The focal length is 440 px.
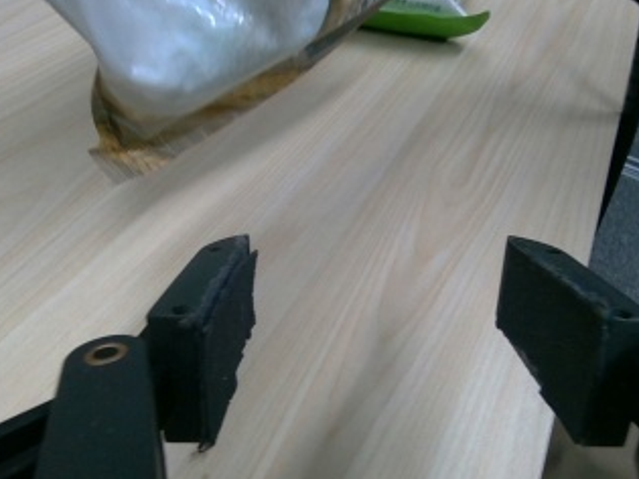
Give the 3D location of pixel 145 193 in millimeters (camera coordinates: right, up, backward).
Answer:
(-81, 21, -209)

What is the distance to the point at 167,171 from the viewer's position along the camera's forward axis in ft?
0.716

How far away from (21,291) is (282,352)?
106mm

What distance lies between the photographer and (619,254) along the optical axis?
3.219 ft

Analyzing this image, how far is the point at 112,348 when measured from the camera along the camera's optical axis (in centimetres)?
6.9

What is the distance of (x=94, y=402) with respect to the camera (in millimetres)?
58

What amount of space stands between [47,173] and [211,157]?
0.250 feet

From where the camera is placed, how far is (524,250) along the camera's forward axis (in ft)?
0.304

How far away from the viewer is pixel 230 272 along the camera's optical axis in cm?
8.6

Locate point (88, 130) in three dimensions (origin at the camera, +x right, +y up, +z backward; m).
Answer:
(-0.120, 0.056, -0.232)

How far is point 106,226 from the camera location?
0.197 metres

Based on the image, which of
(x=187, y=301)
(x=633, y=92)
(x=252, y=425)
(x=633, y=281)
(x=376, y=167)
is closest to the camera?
(x=187, y=301)

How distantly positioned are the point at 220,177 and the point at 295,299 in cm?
7.7

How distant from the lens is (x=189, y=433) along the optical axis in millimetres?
72

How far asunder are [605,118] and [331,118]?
170mm

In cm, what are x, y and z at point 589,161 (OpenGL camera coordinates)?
(15.1, 4.4, -23.8)

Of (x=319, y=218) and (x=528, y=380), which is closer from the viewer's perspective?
(x=528, y=380)

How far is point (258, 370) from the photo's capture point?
16.3 cm

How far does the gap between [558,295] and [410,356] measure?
0.312 feet

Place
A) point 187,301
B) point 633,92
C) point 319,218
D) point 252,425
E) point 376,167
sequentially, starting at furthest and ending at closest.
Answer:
1. point 633,92
2. point 376,167
3. point 319,218
4. point 252,425
5. point 187,301

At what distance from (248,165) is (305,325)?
3.62 inches

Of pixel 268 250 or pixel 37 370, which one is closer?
pixel 37 370

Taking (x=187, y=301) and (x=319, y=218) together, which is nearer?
(x=187, y=301)
